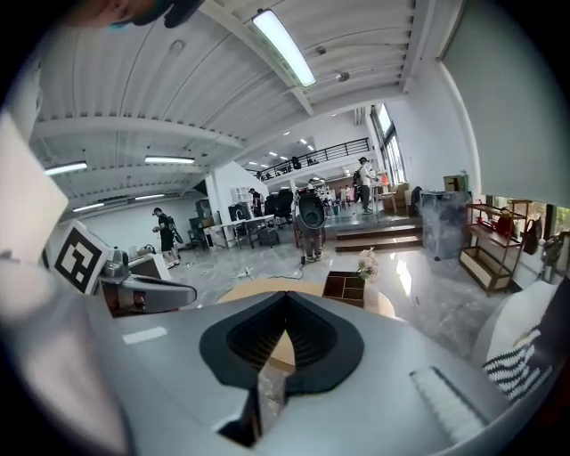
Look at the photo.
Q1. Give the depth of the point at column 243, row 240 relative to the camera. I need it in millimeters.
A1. Around 3972 millimeters

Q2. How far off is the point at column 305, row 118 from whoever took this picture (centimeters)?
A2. Around 223.5 centimeters

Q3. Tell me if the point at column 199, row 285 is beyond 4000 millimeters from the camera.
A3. No

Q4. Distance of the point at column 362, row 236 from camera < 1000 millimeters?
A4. No

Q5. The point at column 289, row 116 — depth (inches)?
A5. Around 92.7 inches

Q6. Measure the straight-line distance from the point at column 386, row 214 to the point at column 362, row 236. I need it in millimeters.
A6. Around 1177 millimeters

